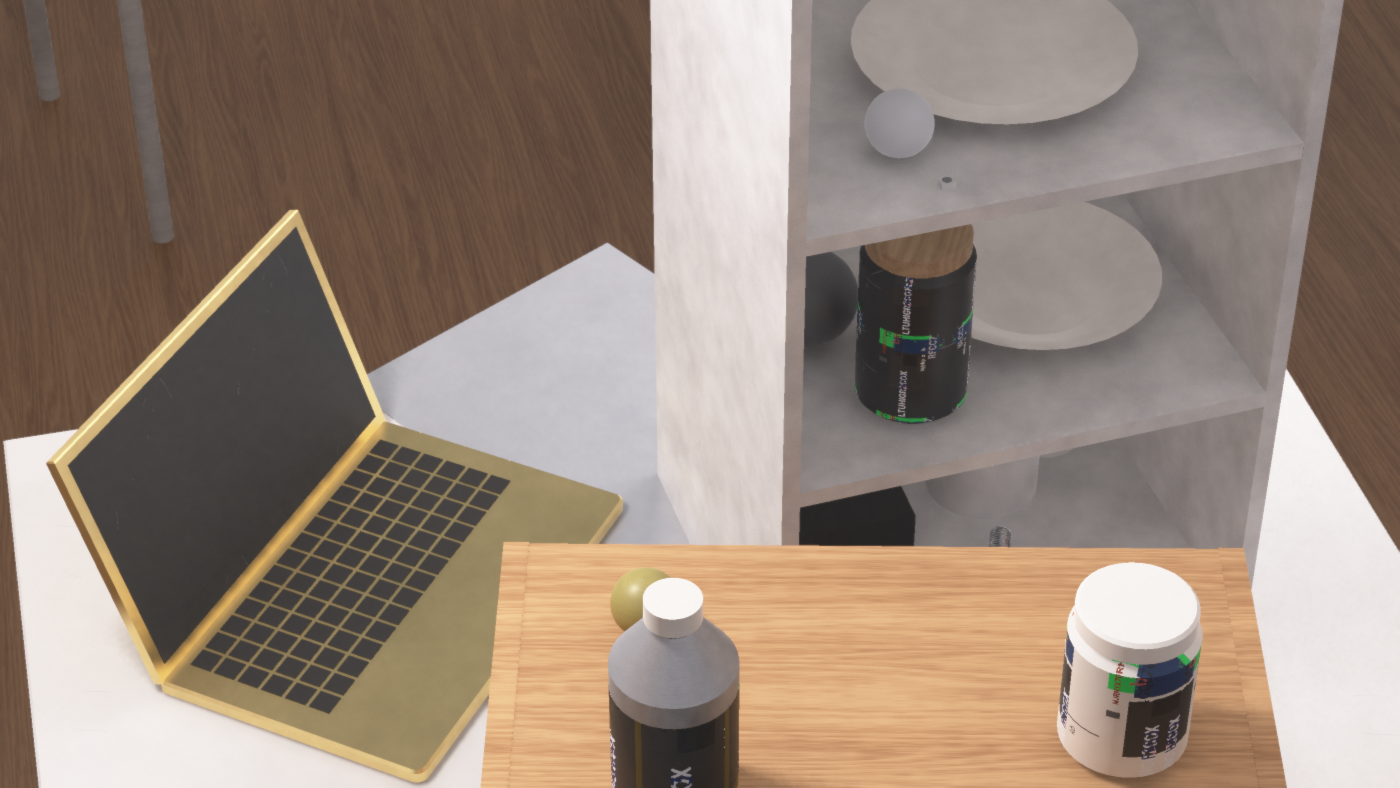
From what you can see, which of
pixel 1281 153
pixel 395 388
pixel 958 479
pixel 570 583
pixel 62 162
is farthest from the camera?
pixel 62 162

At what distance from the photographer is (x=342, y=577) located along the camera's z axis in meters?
2.17

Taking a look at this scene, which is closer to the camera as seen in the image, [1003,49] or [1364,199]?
[1003,49]

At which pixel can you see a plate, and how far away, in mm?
[1061, 278], 2099 mm

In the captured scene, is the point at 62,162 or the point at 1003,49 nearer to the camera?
the point at 1003,49

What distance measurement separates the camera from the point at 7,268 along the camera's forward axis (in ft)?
12.70

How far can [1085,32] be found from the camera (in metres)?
1.96

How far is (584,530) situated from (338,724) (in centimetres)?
25.2

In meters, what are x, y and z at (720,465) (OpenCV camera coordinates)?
(0.014, 0.049, 2.074)

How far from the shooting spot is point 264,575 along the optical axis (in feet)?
7.12

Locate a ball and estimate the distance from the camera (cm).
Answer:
(899, 123), 183.9 cm

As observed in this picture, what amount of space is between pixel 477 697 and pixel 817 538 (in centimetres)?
26.4

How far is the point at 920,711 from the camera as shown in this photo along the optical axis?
1.66 metres

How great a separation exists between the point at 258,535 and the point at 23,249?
6.020ft

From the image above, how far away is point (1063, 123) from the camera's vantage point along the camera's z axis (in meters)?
1.90

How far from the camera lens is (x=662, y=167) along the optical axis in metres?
2.06

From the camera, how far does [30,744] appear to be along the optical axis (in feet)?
10.60

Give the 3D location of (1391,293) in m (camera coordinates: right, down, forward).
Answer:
(0.870, -0.126, 3.823)

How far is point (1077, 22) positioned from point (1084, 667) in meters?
0.55
